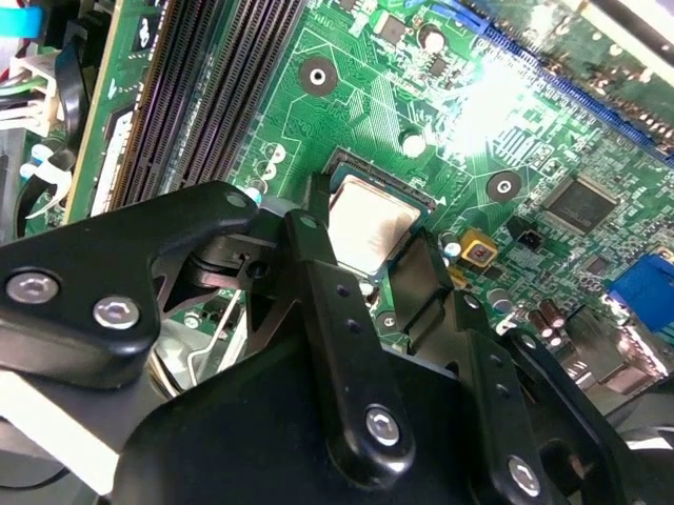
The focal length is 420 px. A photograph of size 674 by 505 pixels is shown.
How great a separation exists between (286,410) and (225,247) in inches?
1.95

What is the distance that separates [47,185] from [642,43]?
0.550 ft

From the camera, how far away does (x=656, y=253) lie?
159 mm

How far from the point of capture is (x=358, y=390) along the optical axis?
0.067 meters

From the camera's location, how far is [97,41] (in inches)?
4.29

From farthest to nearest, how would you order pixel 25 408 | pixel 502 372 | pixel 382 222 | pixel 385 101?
pixel 382 222
pixel 385 101
pixel 502 372
pixel 25 408

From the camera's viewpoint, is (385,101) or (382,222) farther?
(382,222)

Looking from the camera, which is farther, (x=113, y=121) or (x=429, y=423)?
(x=113, y=121)

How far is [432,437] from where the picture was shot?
74mm

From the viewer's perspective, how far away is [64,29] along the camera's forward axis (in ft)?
0.369

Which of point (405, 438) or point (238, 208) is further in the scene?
point (238, 208)

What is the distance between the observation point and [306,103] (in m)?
0.135

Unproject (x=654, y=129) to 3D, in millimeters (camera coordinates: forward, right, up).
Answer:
(101, 78, 30)

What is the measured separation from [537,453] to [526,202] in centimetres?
10.0

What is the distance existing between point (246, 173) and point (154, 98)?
0.038m

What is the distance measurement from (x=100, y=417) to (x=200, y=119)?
0.333ft

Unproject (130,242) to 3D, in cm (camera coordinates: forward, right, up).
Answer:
(7.8, -3.9, 0.1)

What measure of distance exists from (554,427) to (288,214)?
0.086 m

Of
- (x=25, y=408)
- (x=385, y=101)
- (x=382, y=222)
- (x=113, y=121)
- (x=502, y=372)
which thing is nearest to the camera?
(x=25, y=408)

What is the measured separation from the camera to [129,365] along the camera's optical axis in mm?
62

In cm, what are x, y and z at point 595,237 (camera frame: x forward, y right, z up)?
(15.8, 10.0, 0.5)

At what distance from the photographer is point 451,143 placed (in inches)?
5.54

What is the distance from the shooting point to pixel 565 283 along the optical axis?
0.560 feet
